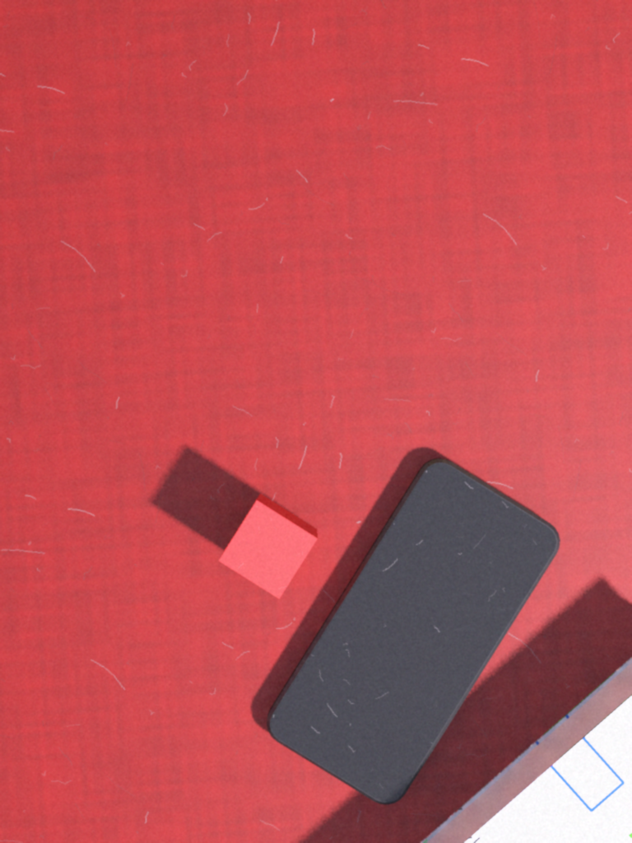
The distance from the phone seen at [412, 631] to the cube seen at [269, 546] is 76 mm.
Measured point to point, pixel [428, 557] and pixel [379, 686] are 59 mm apart.
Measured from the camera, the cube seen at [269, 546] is 457 mm away.
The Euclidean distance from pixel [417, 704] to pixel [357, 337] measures 160 mm.
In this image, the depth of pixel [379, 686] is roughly 480 mm.
